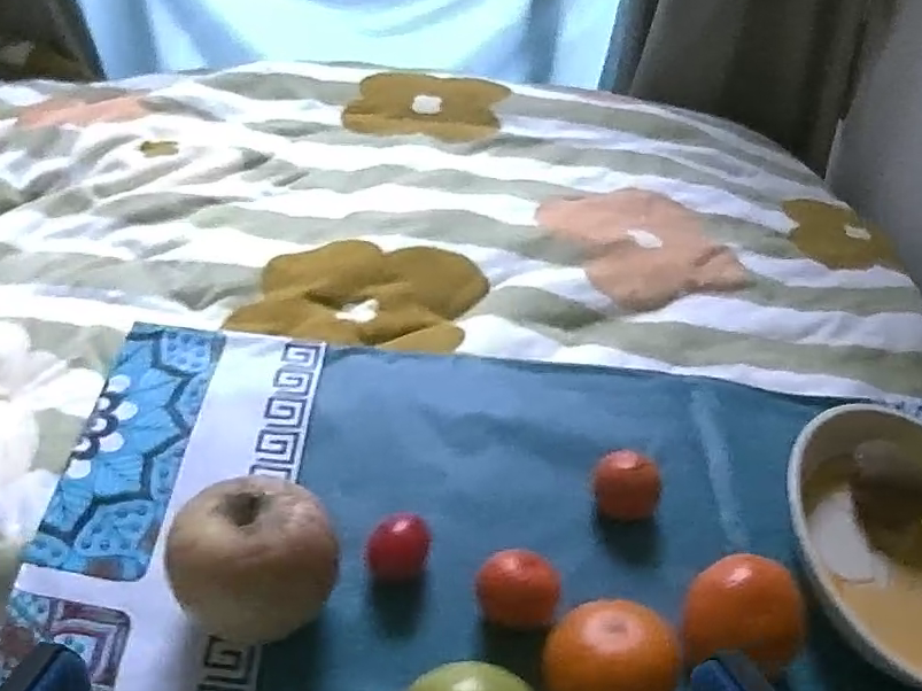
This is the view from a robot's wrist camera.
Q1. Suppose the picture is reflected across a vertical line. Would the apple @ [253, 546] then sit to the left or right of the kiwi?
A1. Right.

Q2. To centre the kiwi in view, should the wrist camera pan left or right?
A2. Right.

